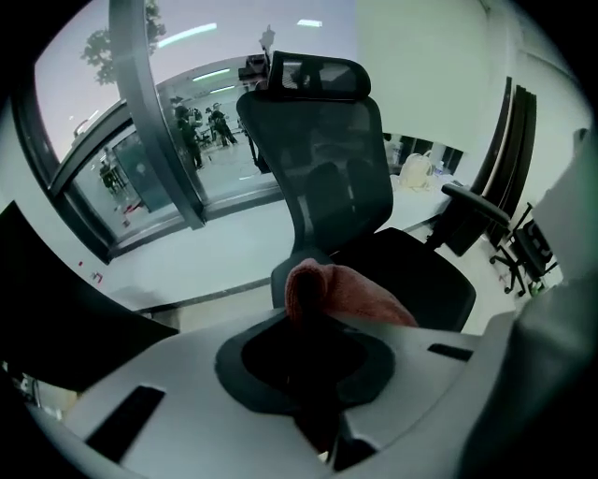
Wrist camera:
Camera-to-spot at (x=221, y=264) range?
Somewhere near 713 mm.
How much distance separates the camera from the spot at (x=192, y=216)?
The spot at (x=192, y=216) sits about 626 mm away.
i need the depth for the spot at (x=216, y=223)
The spot at (x=216, y=223) sits about 708 mm away.
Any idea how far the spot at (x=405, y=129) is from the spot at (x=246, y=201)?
Best guess: 1000 mm.
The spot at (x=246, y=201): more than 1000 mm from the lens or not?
nope
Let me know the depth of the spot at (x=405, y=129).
About 571 mm.
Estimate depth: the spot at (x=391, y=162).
I'd say 1052 mm.
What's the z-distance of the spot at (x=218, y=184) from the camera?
Maybe 716 mm.
